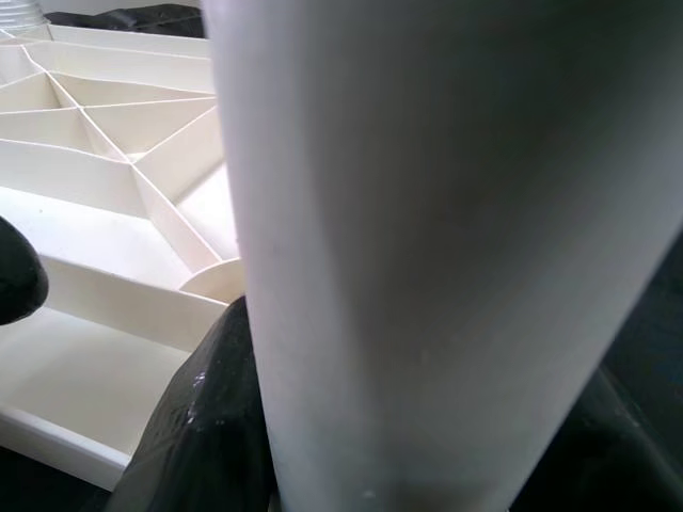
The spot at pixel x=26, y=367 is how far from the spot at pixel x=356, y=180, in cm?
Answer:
15.5 centimeters.
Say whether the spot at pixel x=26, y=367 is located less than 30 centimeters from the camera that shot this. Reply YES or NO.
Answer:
YES.
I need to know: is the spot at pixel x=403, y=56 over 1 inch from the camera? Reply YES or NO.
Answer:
YES.
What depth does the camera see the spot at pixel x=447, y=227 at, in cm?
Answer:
4.6 centimeters.
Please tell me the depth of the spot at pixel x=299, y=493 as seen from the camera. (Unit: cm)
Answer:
6.1 centimeters.
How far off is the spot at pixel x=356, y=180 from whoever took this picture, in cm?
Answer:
4.6 centimeters.
